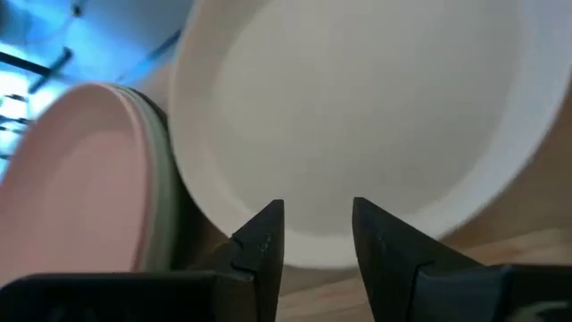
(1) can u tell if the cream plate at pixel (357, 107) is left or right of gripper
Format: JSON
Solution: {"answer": "right"}
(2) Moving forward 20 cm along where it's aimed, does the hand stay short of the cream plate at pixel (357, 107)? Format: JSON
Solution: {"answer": false}
